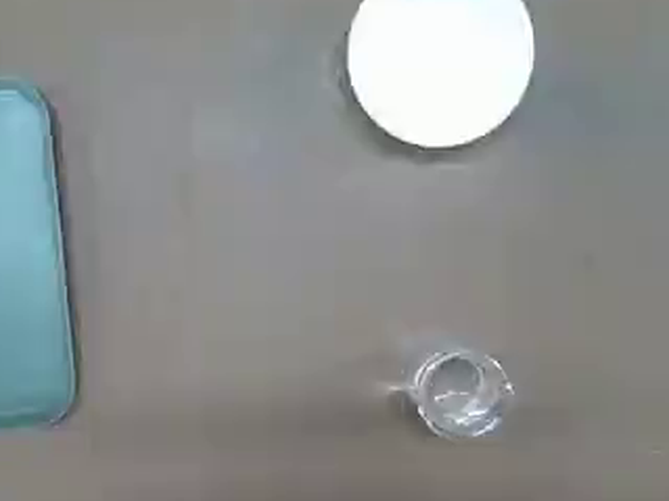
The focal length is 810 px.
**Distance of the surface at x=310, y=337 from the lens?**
0.588 meters from the camera.

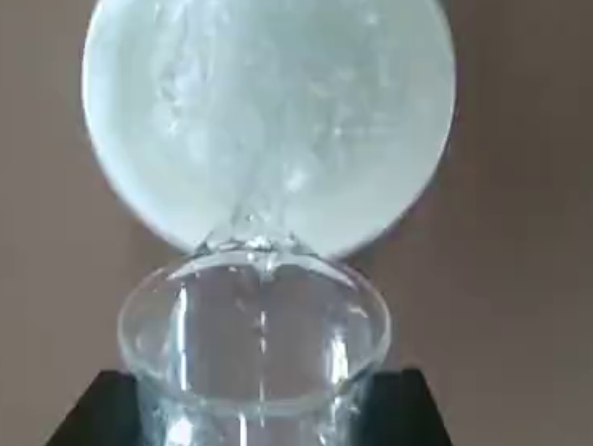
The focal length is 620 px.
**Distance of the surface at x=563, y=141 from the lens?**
0.250 meters from the camera.

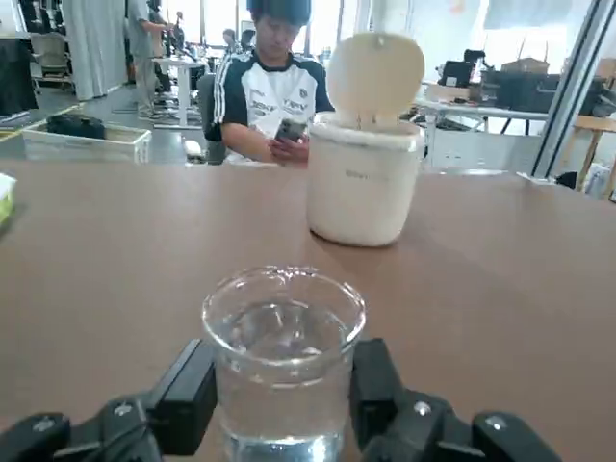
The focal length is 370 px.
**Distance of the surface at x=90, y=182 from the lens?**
0.559 meters from the camera.

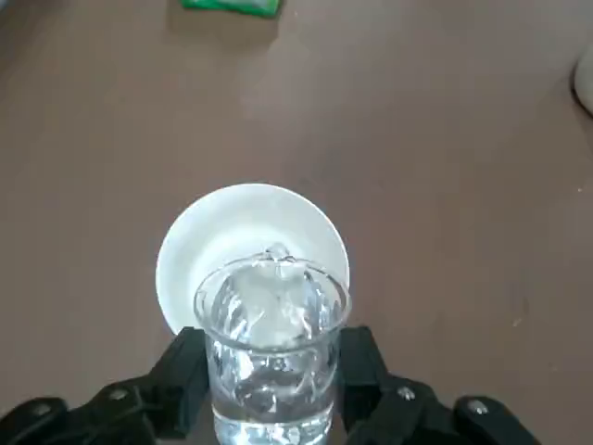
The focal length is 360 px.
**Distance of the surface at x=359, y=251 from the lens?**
0.286 meters from the camera.

